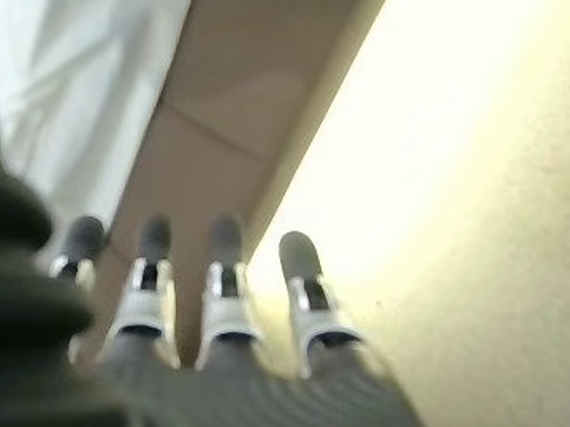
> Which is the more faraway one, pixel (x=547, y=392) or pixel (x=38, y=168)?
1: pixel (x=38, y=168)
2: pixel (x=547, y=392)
2: pixel (x=547, y=392)
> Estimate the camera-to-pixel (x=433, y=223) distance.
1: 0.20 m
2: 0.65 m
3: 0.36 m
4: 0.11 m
2: 0.65 m
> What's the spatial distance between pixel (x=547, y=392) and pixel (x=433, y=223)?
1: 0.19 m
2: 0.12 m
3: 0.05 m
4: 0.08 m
1: 0.19 m
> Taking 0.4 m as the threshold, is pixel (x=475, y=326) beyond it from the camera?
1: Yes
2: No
1: Yes
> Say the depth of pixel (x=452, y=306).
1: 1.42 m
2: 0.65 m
2: 0.65 m
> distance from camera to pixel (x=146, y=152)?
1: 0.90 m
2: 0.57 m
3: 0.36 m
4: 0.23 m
2: 0.57 m
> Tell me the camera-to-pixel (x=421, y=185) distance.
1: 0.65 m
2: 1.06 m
1: 0.65 m
